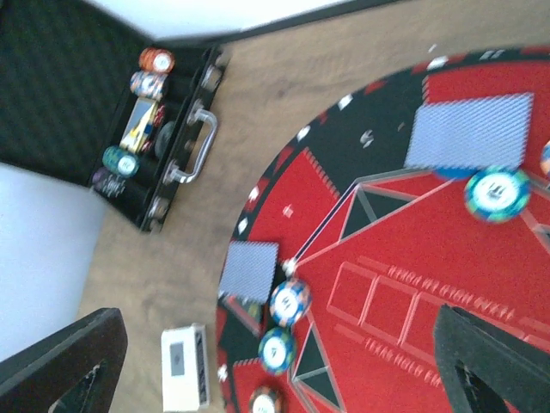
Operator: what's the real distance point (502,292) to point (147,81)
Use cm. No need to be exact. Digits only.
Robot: 58
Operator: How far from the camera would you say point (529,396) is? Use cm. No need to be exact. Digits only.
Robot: 6
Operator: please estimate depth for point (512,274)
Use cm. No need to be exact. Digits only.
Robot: 24
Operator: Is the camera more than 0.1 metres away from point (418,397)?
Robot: Yes.
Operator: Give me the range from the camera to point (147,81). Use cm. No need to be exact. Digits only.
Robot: 58
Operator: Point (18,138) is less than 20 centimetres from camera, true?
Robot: No.
